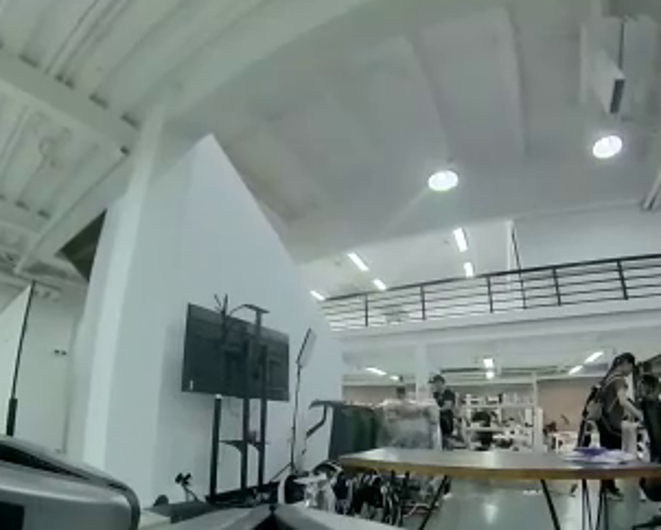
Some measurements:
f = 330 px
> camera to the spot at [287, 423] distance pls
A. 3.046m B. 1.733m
A
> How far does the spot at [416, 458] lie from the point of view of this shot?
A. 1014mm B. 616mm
A
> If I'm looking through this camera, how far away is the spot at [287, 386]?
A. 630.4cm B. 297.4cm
B
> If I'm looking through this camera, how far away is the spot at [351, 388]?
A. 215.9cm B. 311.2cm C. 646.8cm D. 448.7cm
C
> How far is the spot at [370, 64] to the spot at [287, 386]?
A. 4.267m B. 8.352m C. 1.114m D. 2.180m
A
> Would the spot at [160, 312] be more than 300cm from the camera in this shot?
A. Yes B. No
B
